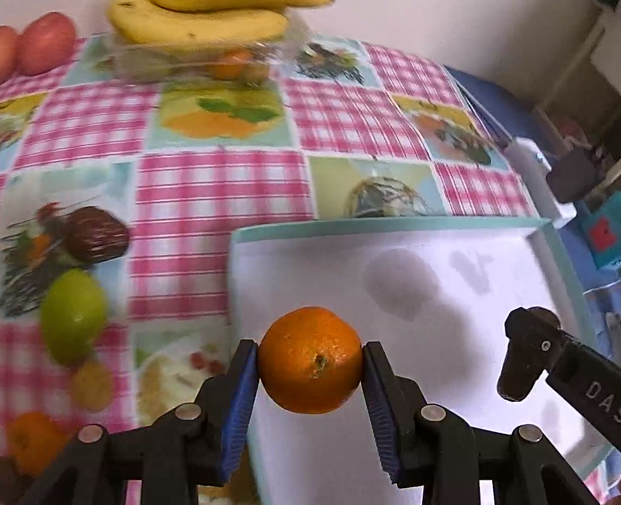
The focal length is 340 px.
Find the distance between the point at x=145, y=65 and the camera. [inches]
Its depth is about 9.1 in.

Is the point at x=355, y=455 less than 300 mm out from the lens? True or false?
true

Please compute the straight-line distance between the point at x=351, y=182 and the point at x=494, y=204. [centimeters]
Approximately 14.9 cm.

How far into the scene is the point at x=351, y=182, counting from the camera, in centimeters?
Roughly 24.5 cm from the viewpoint.

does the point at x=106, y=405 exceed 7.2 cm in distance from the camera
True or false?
true

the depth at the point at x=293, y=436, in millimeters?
Estimated at 156 mm.

